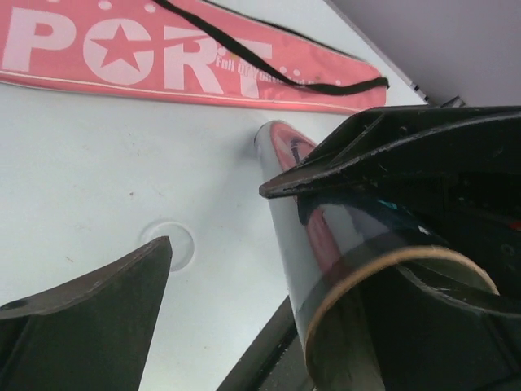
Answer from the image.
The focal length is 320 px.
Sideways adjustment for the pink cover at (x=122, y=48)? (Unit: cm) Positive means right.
-19.5
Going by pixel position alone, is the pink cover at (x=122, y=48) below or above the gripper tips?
above
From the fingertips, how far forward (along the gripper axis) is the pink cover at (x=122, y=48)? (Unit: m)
0.364
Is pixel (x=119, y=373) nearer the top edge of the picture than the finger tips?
no
